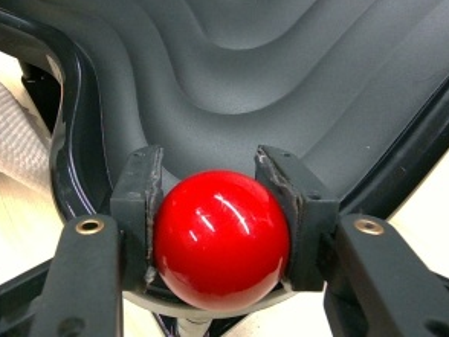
**I'd like the distance from the camera to the red ball knob. I need it in m.**
0.071 metres

**I'm curious how wide the red ball knob is. I need it in m.**
0.031 metres

